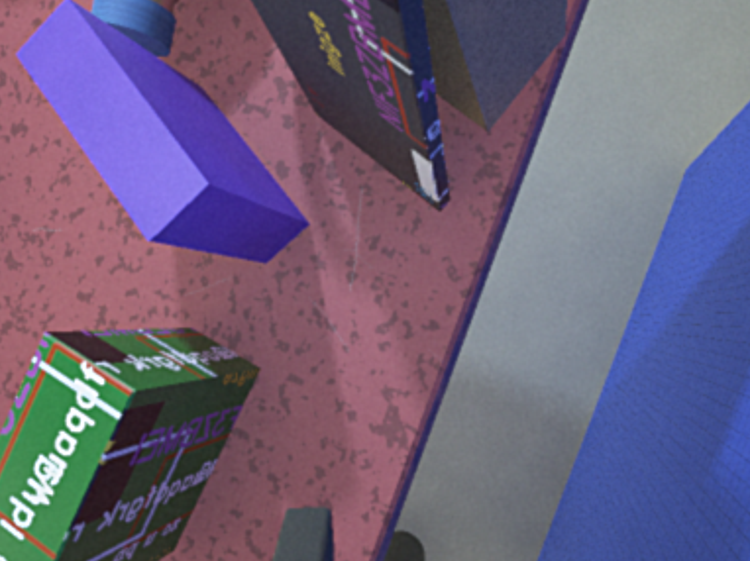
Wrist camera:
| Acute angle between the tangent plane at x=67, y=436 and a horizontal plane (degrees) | 0 |
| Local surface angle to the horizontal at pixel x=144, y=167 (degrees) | 0 |
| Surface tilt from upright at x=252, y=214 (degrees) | 0 |
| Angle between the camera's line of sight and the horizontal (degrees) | 73 |
